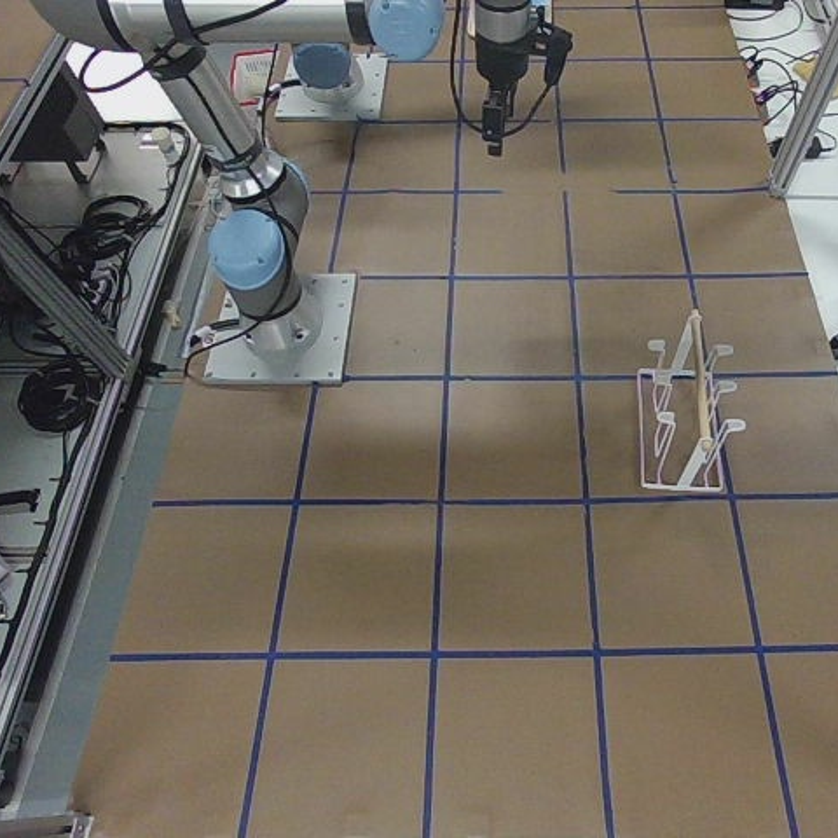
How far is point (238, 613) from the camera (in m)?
0.973
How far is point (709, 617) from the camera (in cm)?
96.7
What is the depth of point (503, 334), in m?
1.228
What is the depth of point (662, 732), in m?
0.892
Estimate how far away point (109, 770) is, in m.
0.871
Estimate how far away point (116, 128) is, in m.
2.501
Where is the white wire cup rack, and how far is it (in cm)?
(681, 433), 111.8 cm
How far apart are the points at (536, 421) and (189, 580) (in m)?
0.613
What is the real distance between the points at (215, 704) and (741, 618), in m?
0.773
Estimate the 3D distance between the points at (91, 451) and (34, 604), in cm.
43.7
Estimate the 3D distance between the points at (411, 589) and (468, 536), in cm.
12.0
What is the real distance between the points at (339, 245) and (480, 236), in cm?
29.5
